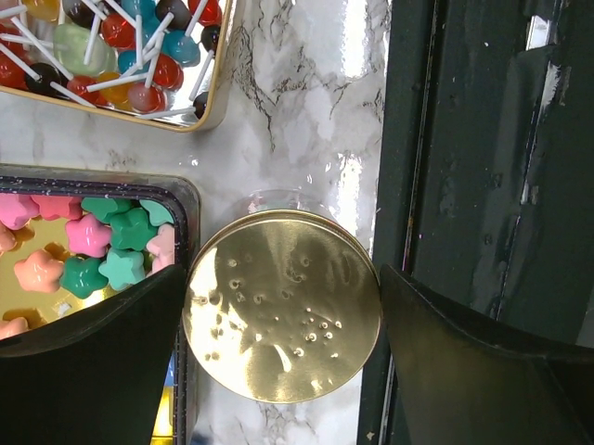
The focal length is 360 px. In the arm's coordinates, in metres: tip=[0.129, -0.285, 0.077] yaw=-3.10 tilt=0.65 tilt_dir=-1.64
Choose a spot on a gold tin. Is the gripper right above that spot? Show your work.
Gold tin: pixel (281, 317)
Spot straight below the gripper: (283, 272)
Gap right in the picture: about -0.002 m
Gap up in the picture: about -0.019 m
Picture right, in the arm's axes = (cos(yaw), sin(yaw)) = (cos(-3.10), sin(-3.10)) = (-0.999, -0.042)
Picture up, in the arm's axes = (-sin(yaw), cos(yaw)) = (0.042, -0.999)
Move = gap right * picture right + gap up * picture up = -0.002 * (-0.999, -0.042) + (-0.019) * (0.042, -0.999) = (0.001, 0.019) m
Target = tip + move = (0.129, -0.285) + (0.001, 0.019) = (0.130, -0.266) m
Distance to move = sqrt(0.001^2 + 0.019^2) = 0.019 m
Lined up (within 0.02 m)? 0.019 < 0.02, so yes
